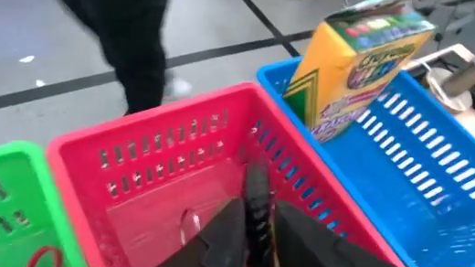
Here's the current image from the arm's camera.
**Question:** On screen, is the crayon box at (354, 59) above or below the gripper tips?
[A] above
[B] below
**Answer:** A

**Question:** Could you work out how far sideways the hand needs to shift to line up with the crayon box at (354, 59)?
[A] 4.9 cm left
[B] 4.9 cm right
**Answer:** B

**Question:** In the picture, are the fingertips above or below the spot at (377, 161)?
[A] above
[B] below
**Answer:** B

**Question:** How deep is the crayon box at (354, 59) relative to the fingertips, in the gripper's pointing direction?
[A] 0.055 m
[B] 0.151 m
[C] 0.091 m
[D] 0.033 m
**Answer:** A

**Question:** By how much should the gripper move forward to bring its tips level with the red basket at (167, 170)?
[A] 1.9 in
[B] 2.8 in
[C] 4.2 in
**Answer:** B

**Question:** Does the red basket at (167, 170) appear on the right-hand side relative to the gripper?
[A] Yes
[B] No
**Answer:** B

